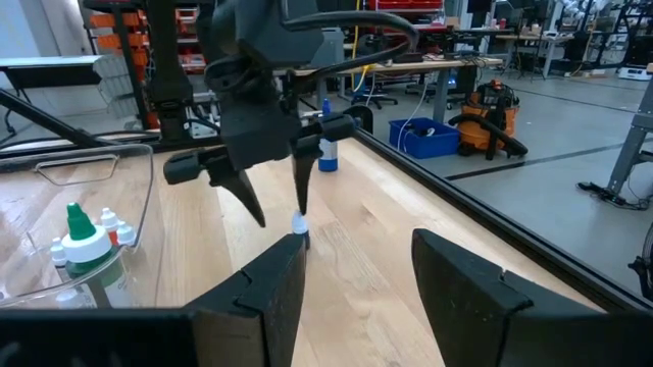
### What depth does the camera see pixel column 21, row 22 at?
The depth is 355 cm.

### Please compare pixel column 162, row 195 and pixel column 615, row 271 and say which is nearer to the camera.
Pixel column 162, row 195.

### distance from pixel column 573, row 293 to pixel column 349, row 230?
Roughly 23 cm.

